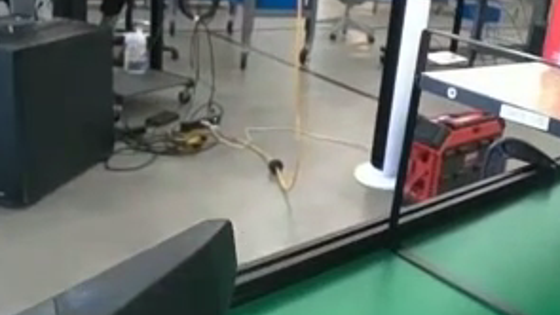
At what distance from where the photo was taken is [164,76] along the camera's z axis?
134.89 inches

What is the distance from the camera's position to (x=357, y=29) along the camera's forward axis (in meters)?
4.839

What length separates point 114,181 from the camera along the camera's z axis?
7.901ft

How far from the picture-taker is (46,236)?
2020 mm

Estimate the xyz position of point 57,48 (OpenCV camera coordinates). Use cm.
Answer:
(-70.4, -35.7, 216.1)

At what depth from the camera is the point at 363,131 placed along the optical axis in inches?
123.66

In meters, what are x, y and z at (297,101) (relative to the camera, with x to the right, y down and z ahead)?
(0.106, -0.317, 3.517)

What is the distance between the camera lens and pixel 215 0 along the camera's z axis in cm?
340.3

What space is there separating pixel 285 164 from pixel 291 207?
1.336ft

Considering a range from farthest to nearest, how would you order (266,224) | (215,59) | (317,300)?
(215,59) → (266,224) → (317,300)

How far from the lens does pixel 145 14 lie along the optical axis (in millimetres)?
3526

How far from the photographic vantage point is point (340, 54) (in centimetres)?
443.2

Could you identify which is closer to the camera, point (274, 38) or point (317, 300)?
point (317, 300)

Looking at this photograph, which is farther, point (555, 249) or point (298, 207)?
point (298, 207)

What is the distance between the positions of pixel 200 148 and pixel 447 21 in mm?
1816

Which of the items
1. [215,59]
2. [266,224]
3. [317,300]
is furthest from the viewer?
[215,59]

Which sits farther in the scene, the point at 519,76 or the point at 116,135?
the point at 116,135

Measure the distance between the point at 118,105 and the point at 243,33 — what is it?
1099 mm

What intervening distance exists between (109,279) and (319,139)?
2906mm

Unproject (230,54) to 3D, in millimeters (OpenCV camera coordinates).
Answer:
(-309, -686, 4198)

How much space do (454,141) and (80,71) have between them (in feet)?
4.404

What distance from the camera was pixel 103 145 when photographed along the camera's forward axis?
2550mm

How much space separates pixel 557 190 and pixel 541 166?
0.031m
